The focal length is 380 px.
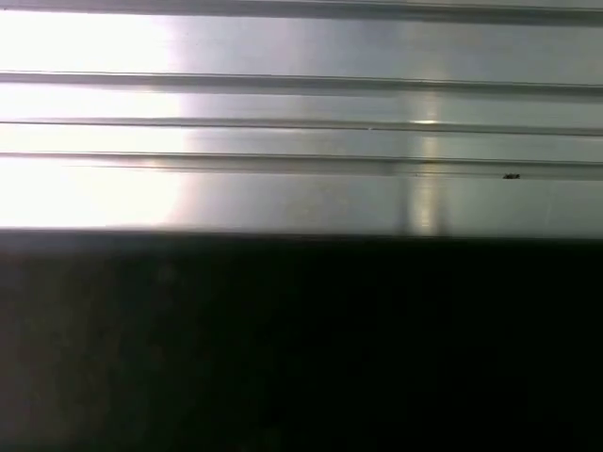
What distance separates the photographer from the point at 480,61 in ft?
0.631

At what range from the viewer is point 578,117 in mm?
197

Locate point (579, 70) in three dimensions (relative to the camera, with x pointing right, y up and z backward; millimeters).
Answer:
(148, 84, -195)

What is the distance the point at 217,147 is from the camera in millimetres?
193

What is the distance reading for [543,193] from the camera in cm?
18.8

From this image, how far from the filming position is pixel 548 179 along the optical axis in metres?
0.195

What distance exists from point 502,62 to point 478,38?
0.059ft

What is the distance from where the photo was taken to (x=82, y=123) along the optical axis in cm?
19.1

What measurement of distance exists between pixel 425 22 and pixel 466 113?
0.169ft

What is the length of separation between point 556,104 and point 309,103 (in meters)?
0.132

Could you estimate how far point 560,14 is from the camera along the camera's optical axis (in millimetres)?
193

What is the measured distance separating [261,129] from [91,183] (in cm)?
8.9

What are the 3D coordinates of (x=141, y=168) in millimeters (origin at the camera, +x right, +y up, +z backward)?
(-81, 32, -192)

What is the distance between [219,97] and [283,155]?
0.145 ft

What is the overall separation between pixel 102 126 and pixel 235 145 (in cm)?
6.9

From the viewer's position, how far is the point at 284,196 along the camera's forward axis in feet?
0.608

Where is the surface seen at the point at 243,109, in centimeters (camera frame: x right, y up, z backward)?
(-2.9, 6.2, -19.2)

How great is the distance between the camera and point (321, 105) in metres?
0.193
